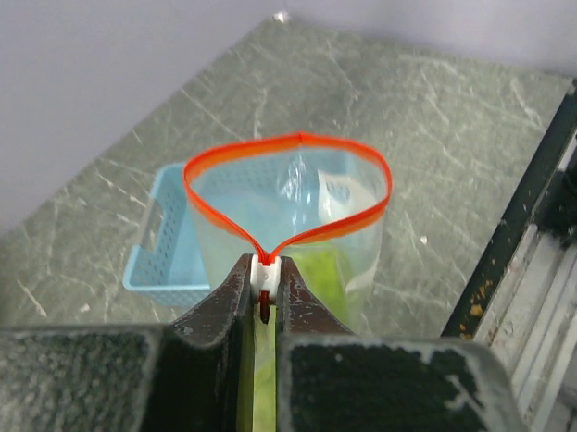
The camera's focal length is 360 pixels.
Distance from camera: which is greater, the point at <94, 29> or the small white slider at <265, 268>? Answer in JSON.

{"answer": "point at <94, 29>"}

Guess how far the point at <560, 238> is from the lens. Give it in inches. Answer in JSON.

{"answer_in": 18.3}

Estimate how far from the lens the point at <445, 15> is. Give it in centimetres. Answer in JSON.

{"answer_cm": 72.6}

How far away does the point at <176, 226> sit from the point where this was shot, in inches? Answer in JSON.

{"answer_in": 22.6}

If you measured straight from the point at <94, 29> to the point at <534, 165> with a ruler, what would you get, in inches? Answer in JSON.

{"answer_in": 30.0}

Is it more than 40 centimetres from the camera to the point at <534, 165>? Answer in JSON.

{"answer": true}

